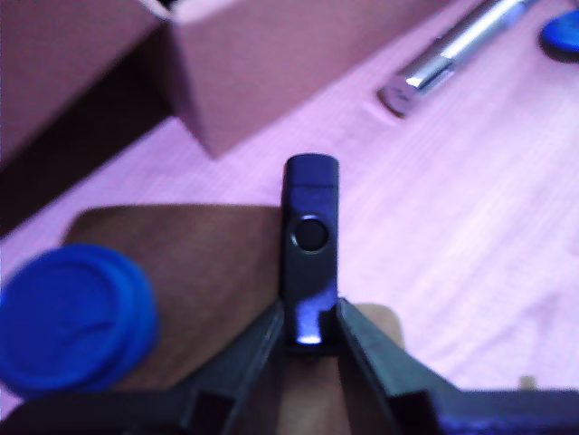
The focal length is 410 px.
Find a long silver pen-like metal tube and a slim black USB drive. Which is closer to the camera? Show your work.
Long silver pen-like metal tube: at (456, 50), depth ≈ 16.1 cm
Slim black USB drive: at (311, 250), depth ≈ 13.5 cm
Depths: 13.5 < 16.1
Closer: slim black USB drive
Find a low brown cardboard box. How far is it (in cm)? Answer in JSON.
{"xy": [270, 64], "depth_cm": 13.0}
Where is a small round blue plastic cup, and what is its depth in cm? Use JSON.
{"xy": [75, 317], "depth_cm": 9.4}
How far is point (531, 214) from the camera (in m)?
0.159
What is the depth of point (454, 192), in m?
0.160
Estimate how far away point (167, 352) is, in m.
0.132
